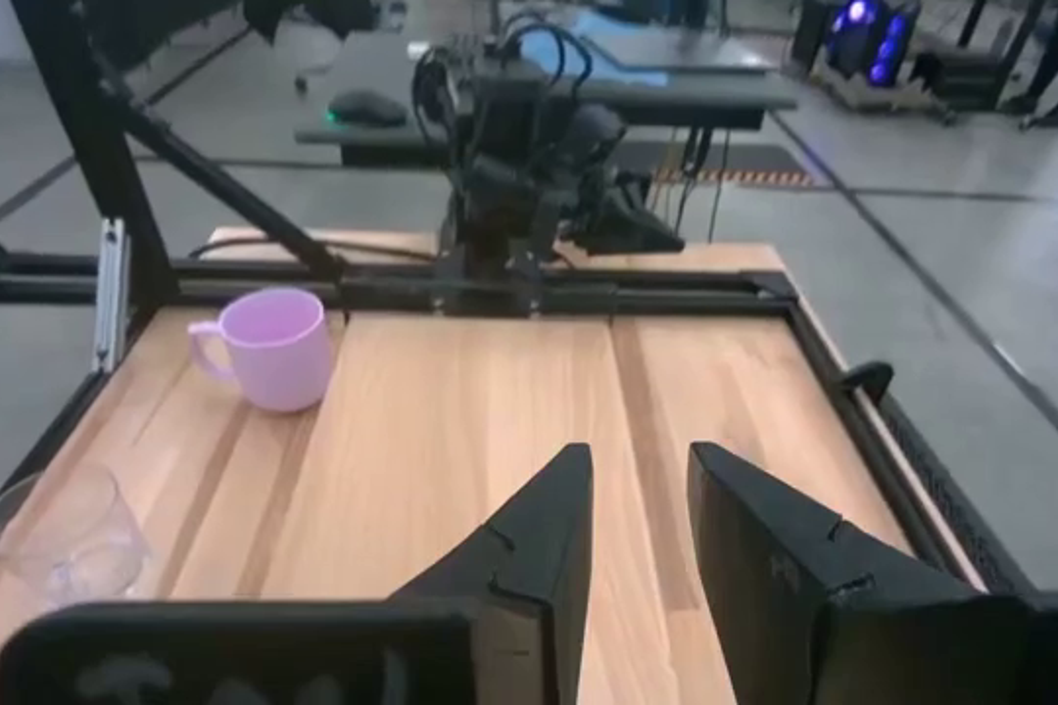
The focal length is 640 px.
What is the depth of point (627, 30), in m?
1.226
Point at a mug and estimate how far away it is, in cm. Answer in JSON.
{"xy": [273, 349], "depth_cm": 53.0}
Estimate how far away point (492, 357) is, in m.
0.667
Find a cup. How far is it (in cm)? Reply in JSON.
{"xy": [67, 529], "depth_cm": 46.3}
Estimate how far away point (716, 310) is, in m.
0.772
